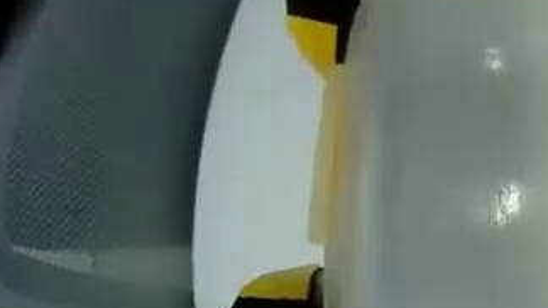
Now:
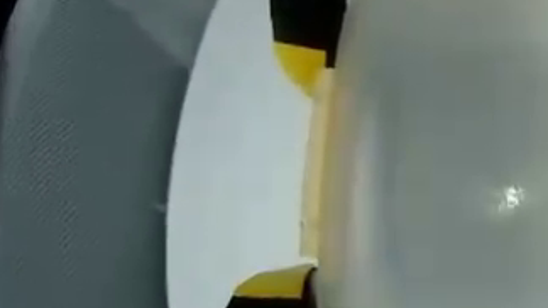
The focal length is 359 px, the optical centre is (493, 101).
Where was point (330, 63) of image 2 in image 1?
moved
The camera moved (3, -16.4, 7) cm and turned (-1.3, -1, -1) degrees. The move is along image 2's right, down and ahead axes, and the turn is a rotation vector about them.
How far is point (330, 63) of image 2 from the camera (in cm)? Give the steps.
Match in image 1: it moved, so can't triangulate
Depth ~ 11.7 cm
